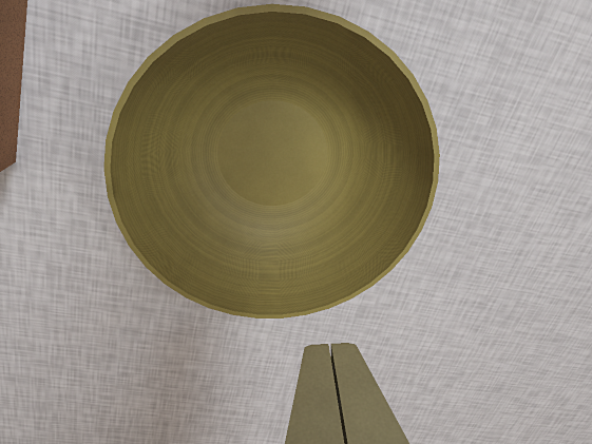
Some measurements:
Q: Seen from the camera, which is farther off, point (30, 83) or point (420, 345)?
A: Point (420, 345)
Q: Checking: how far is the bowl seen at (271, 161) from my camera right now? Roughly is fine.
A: 0.27 m
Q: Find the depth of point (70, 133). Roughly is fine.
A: 0.25 m
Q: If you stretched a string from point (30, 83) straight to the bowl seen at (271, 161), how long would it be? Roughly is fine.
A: 0.15 m
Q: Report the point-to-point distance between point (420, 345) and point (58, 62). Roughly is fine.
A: 0.34 m
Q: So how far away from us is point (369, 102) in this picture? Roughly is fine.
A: 0.24 m
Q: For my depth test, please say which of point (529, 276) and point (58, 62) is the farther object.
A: Point (529, 276)
